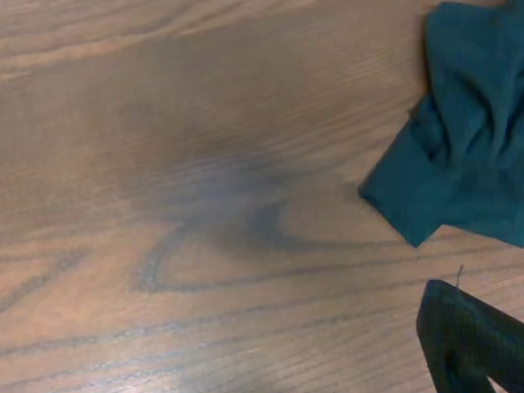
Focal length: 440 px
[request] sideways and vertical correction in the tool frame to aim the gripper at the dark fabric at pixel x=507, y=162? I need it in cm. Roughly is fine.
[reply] 21 to the right, then 5 down
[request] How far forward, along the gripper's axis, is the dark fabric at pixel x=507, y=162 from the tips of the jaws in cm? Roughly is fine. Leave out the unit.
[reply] 20
